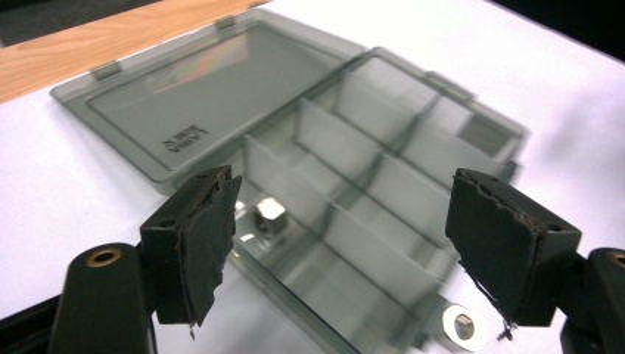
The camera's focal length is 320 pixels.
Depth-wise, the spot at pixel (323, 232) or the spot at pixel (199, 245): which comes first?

the spot at pixel (199, 245)

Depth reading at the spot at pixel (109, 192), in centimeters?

19.2 cm

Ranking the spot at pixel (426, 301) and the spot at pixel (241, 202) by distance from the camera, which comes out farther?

the spot at pixel (241, 202)

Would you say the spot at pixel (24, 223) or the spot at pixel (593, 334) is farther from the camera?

the spot at pixel (24, 223)

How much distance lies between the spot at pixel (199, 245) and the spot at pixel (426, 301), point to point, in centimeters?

11.7 cm

